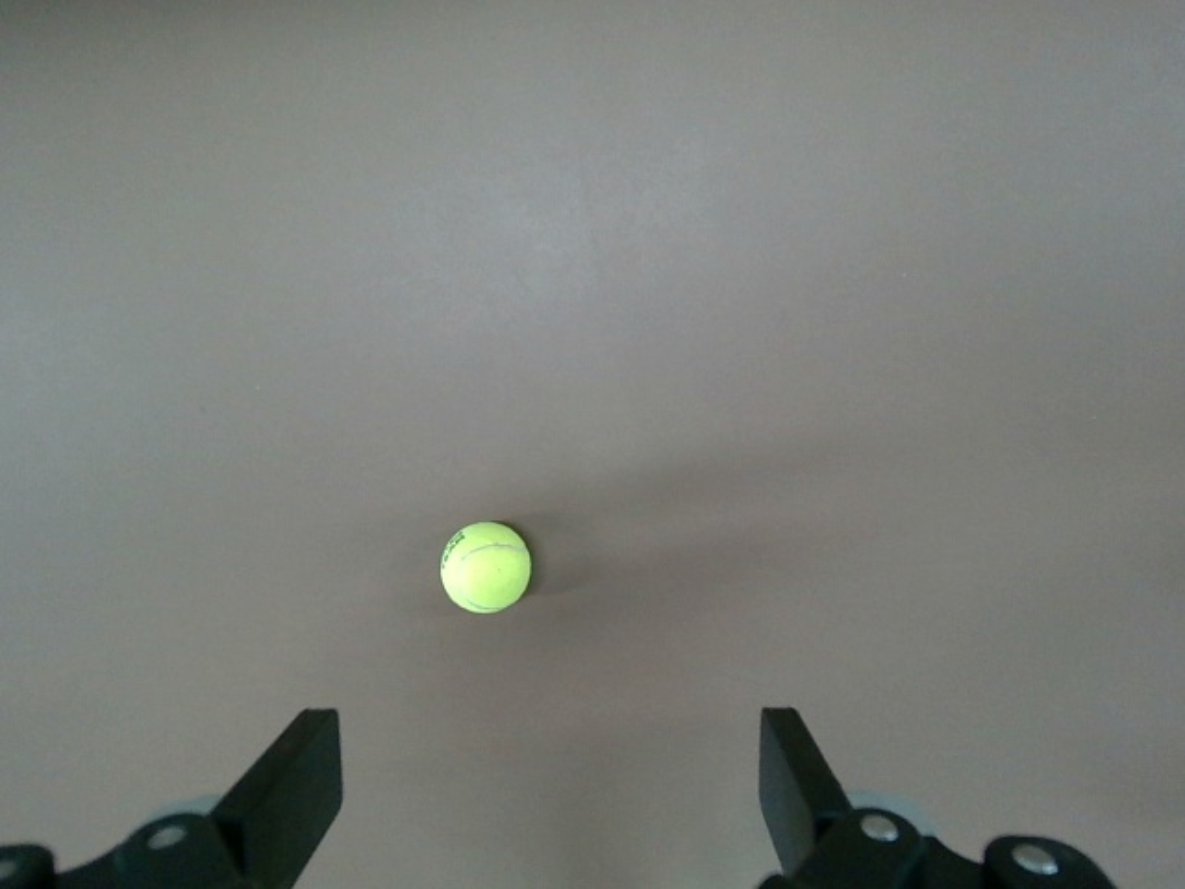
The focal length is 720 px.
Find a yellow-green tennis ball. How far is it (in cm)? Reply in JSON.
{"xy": [486, 569], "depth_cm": 50.5}
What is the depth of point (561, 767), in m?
0.60
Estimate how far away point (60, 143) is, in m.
0.51
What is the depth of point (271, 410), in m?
0.55
